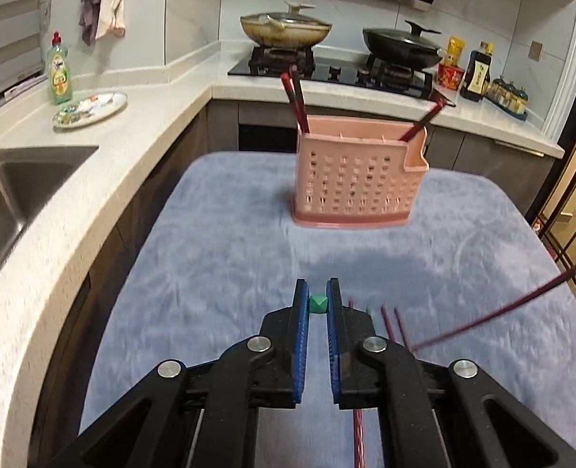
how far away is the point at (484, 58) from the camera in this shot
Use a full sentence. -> Measured from the camera, the point at (484, 58) is 814 mm away.
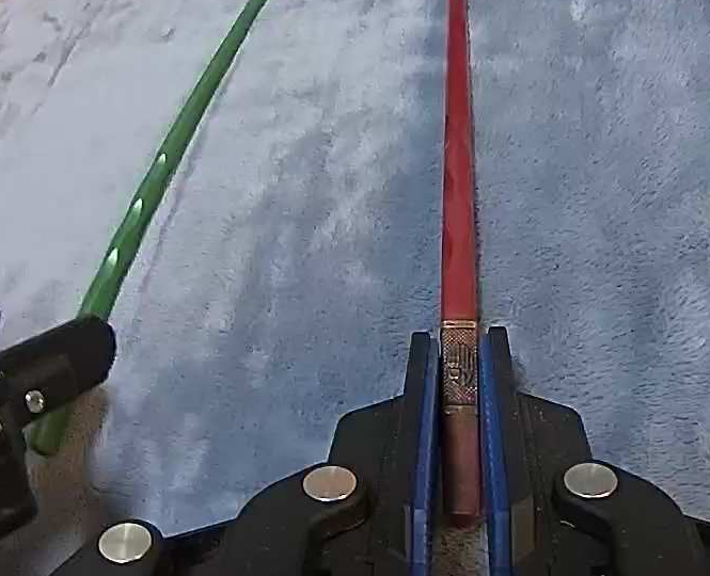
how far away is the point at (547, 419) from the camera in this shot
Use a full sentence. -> Measured from the camera, the point at (547, 419) is 96 mm away.
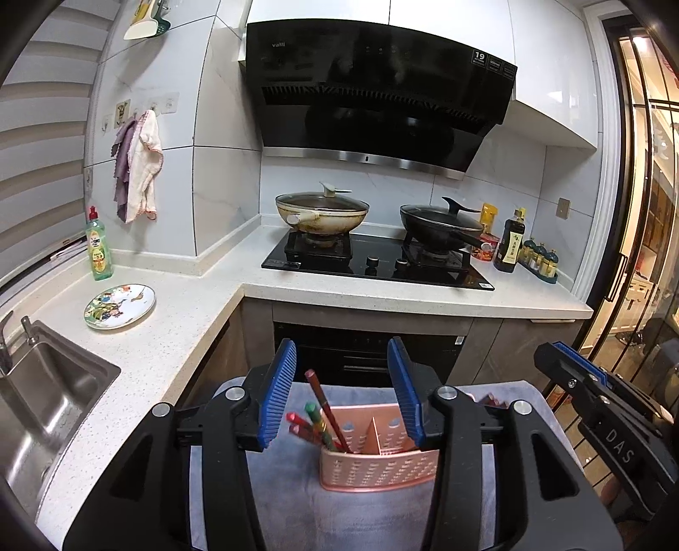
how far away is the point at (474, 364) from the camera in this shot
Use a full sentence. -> Measured from the camera, the point at (474, 364) is 789 mm away.
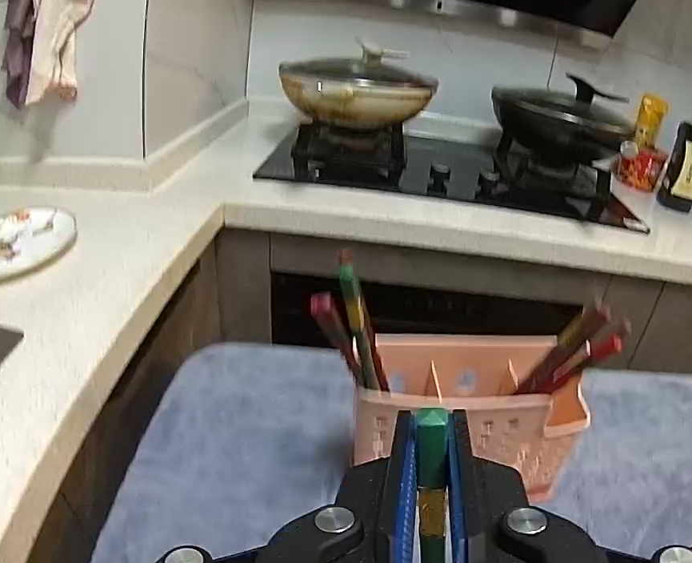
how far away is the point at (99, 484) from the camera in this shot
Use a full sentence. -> Measured from the camera, the point at (99, 484) is 441 mm away.
